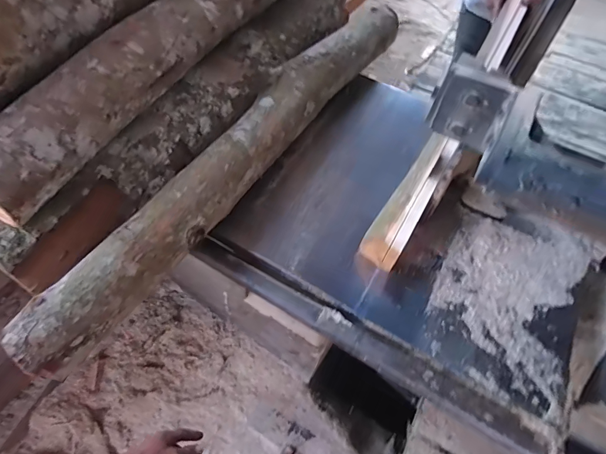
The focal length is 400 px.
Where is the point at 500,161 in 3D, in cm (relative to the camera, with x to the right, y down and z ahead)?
(20.2, -6.8, 41.8)

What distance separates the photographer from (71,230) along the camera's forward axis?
2.218 ft

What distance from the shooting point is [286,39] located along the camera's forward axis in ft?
3.309

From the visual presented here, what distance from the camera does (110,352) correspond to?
135.2cm

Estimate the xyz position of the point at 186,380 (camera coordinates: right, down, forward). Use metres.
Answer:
(-0.402, 0.525, 1.351)

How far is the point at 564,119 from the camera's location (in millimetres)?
2332

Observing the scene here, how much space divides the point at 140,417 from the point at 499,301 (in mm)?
1152

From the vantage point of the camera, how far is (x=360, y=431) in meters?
1.431

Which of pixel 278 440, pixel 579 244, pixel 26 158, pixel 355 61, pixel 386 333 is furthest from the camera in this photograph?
pixel 278 440

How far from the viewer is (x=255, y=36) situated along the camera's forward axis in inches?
37.38

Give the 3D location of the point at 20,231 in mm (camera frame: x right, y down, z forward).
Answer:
(-476, 7, 638)

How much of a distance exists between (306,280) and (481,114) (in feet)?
1.354

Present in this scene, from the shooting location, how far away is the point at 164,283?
4.681ft

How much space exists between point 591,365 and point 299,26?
3.349 ft

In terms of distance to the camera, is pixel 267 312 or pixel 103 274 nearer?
pixel 103 274

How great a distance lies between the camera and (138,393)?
131.8cm

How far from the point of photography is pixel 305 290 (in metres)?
0.762

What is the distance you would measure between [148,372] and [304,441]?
573 millimetres

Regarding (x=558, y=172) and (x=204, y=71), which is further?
(x=204, y=71)

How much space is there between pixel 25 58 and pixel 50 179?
205 mm

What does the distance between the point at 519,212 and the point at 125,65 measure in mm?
848

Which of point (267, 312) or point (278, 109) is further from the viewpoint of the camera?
point (267, 312)

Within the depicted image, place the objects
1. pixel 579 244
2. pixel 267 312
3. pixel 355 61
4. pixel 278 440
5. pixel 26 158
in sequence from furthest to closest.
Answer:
pixel 278 440 → pixel 267 312 → pixel 355 61 → pixel 579 244 → pixel 26 158
